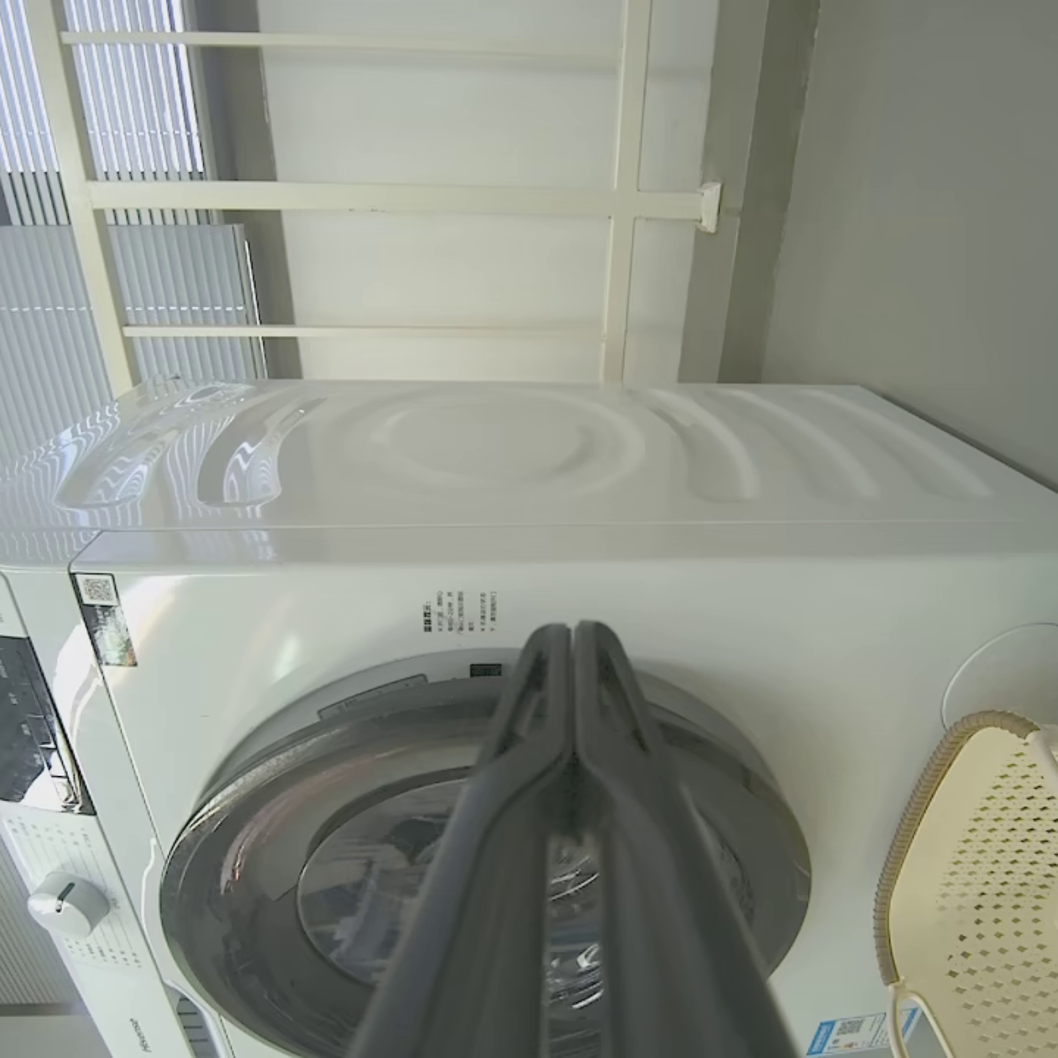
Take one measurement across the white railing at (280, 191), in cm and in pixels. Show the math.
Real size ~ 74.9 cm
Endpoints: (65, 197), (638, 182)
Apparent size = sqrt((638 - 65)**2 + (197 - 182)**2) = 573 px
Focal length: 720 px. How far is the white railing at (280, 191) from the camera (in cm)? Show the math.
Distance = focal length * real size / apparent size = 720 * 74.9 / 573 = 94.1 cm
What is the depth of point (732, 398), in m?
0.685
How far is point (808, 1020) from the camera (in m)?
0.633
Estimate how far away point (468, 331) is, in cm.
107.4
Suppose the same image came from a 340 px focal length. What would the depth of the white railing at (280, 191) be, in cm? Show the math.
Distance = focal length * real size / apparent size = 340 * 74.9 / 573 = 44.4 cm
